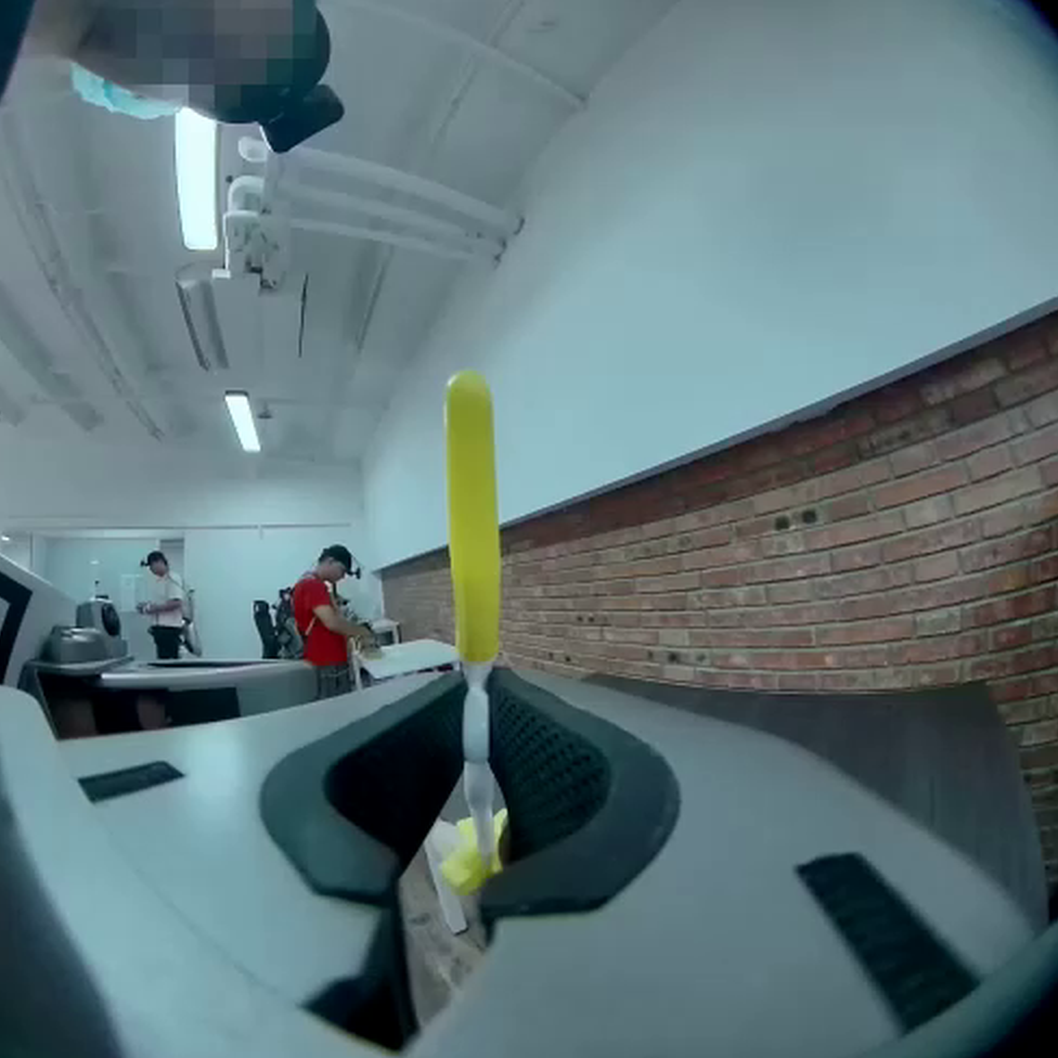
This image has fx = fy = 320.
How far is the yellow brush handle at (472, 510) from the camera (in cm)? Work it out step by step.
Real span ≈ 8.6 cm
Edges: (464, 371), (481, 659)
Span in pixels = √((481 − 464)² + (659 − 371)²) = 289 px
Depth = focal length × real span ÷ span in pixels = 320 × 8.6 ÷ 289 = 9.5 cm
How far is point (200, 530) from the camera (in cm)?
340.1
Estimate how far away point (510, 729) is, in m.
0.089
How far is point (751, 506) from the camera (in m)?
0.734
